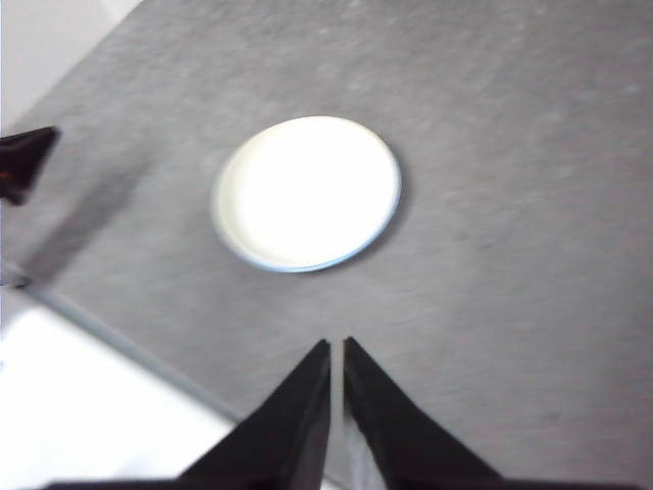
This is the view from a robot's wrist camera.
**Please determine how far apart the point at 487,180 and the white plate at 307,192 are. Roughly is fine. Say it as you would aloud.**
Two hundred millimetres.

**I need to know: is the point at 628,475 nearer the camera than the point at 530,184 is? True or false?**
True.

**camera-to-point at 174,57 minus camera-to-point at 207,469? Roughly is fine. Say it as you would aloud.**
Six hundred seventy-three millimetres.

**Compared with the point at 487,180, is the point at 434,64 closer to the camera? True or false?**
False.

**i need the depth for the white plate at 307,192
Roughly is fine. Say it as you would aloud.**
Five hundred thirty-two millimetres.

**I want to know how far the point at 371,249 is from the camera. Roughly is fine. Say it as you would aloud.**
Four hundred eighty-nine millimetres.

